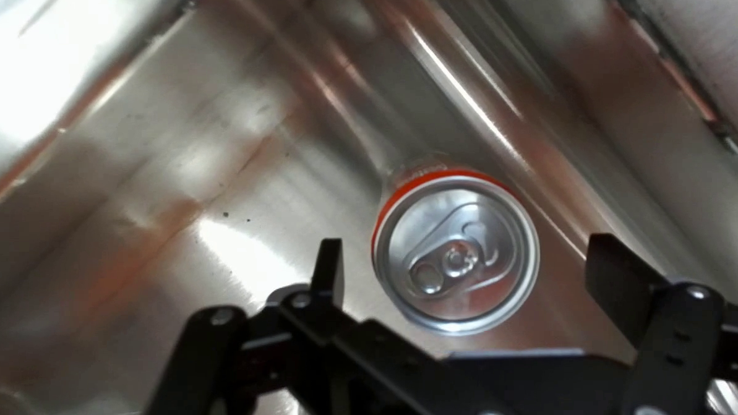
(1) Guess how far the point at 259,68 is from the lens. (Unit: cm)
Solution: Approx. 21.6 centimetres.
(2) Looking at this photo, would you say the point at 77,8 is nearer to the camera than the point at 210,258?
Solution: Yes.
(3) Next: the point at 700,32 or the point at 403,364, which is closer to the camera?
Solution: The point at 403,364.
